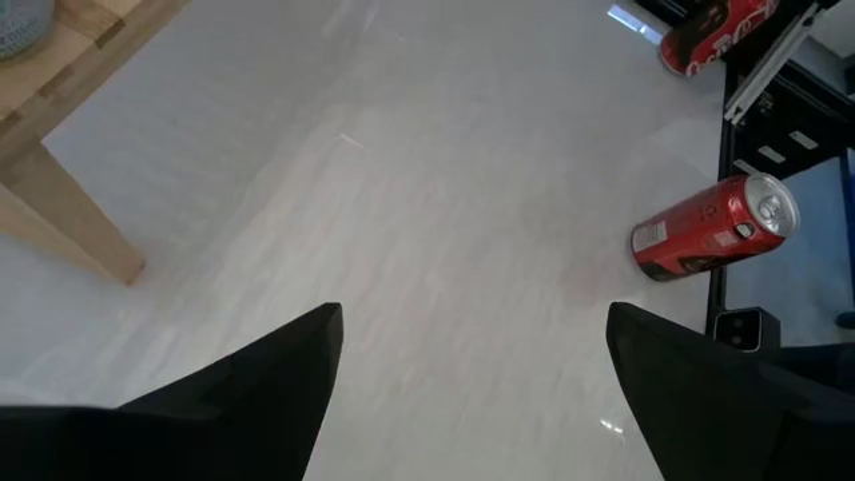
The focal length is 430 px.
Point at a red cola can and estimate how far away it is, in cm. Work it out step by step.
Pixel: (735, 221)
Edges: (702, 191), (725, 263)
Apparent size = sqrt((725 - 702)**2 + (263 - 191)**2) = 76 px
Actual size ~ 6.3 cm
Distance = focal length * actual size / apparent size = 430 * 6.3 / 76 = 35.6 cm
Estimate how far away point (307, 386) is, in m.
0.09
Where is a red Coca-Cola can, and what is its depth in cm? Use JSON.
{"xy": [726, 20], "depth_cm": 48.3}
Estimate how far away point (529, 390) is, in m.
0.35
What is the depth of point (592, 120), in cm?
47.9
